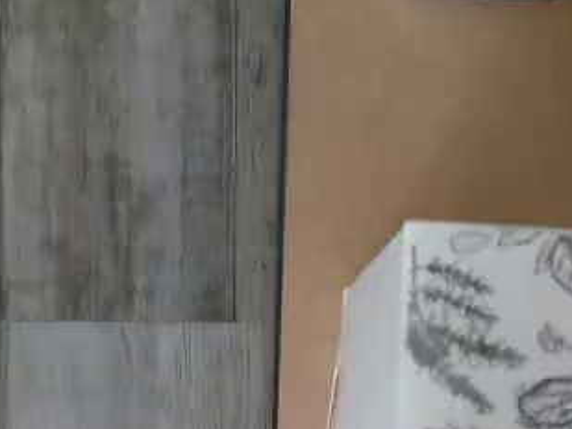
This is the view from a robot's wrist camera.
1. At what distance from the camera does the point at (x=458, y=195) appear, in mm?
339 mm
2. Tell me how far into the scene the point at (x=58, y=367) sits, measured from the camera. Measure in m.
0.404 m
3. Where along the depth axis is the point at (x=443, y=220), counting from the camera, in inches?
13.3 in
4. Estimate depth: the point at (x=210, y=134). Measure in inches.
16.4 in
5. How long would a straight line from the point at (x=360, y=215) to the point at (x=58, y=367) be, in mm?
136 mm
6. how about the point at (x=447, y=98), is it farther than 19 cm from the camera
Yep
